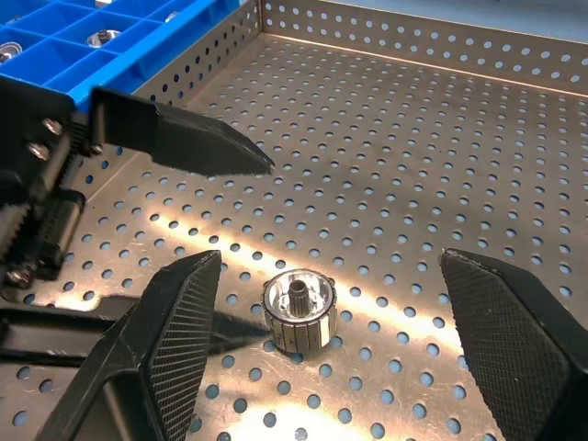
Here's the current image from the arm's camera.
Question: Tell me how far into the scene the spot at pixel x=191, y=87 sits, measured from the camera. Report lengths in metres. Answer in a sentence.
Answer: The distance from the camera to the spot at pixel x=191, y=87 is 0.344m.

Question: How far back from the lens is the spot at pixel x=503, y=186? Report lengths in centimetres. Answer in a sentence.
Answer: Seen from the camera, the spot at pixel x=503, y=186 lies at a depth of 27.7cm.

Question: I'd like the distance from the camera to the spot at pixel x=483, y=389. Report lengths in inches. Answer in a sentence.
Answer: From where the picture was taken, the spot at pixel x=483, y=389 is about 3.1in away.

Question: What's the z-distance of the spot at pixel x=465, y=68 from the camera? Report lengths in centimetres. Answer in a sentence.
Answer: The spot at pixel x=465, y=68 sits 37.4cm from the camera.

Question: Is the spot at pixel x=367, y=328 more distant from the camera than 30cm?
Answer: No.

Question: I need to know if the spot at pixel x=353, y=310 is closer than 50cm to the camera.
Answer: Yes.

